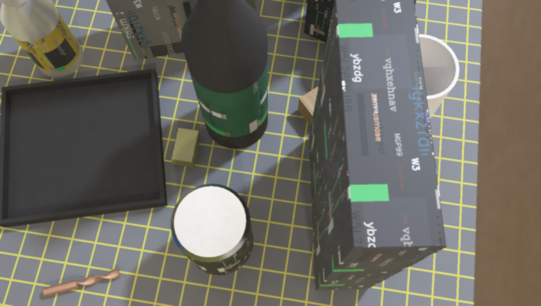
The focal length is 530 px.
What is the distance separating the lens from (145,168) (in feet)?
2.032

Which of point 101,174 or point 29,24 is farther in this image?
point 101,174

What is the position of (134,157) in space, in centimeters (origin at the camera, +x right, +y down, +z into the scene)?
(-15.9, 0.5, 62.4)

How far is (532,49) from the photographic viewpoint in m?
1.046

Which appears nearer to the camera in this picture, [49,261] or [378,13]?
[378,13]

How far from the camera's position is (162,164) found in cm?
61.0

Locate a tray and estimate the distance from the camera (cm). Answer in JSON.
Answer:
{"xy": [81, 148], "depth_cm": 62.8}

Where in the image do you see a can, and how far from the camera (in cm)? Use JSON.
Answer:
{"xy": [213, 228], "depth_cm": 48.8}

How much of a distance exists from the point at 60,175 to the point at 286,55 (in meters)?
0.307

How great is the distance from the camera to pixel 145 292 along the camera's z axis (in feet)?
1.888

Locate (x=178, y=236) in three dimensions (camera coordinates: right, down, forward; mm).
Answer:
(-84, 76, 485)

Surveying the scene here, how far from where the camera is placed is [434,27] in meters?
0.687

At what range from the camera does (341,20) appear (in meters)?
0.370

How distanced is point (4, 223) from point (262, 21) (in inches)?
14.26

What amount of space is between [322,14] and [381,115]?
314 millimetres

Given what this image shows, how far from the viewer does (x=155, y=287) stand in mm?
577

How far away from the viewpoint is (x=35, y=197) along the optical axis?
0.607 metres

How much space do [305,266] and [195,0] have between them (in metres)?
0.315

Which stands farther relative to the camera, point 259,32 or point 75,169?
point 75,169

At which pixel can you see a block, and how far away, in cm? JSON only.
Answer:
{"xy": [185, 147], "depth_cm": 61.2}
